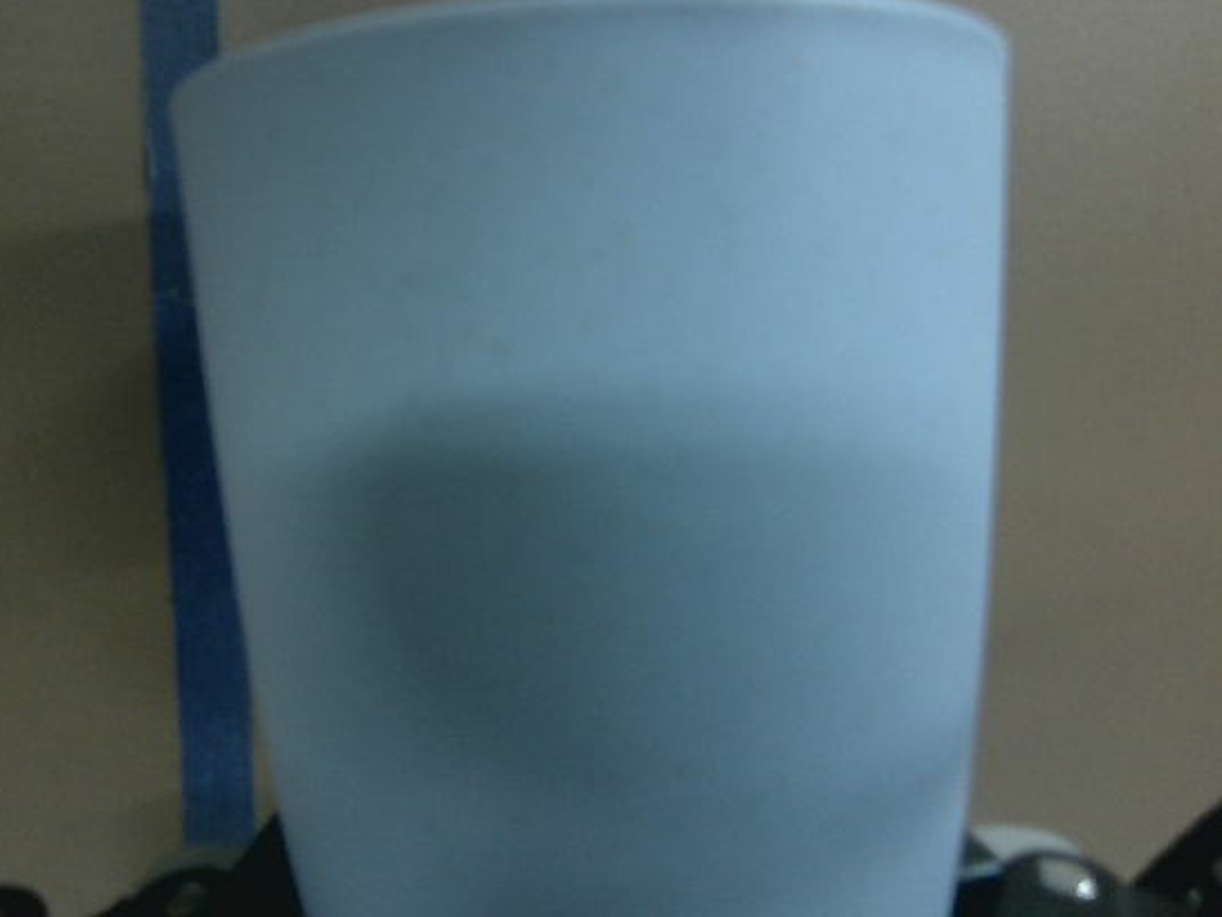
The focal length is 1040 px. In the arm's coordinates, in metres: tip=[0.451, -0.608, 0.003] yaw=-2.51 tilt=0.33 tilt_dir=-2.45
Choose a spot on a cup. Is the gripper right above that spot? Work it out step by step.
Cup: pixel (602, 288)
Where the gripper would land: (562, 731)
Error right in the picture: about -0.028 m, ignoring height (the point only appears right of the landing spot because of the viewpoint)
Error up in the picture: about 0.071 m
Picture right, in the arm's axes = (cos(yaw), sin(yaw)) = (cos(-2.51), sin(-2.51)) = (-0.807, -0.590)
Picture up, in the arm's axes = (-sin(yaw), cos(yaw)) = (0.590, -0.807)
Move = error right * picture right + error up * picture up = -0.028 * (-0.807, -0.590) + 0.071 * (0.590, -0.807) = (0.064, -0.041) m
Goal = tip + move = (0.451, -0.608) + (0.064, -0.041) = (0.515, -0.649) m
Distance to move = sqrt(0.064^2 + (-0.041)^2) = 0.076 m
Lined up (within 0.02 m)? 0.076 >= 0.02, so no
